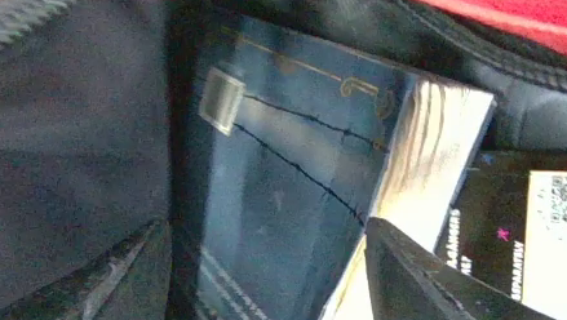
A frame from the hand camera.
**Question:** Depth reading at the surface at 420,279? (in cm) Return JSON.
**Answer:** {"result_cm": 10.1}

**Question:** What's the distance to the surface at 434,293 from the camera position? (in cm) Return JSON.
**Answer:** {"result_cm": 9.4}

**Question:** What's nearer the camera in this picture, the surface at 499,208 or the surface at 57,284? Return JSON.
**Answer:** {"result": "surface at 57,284"}

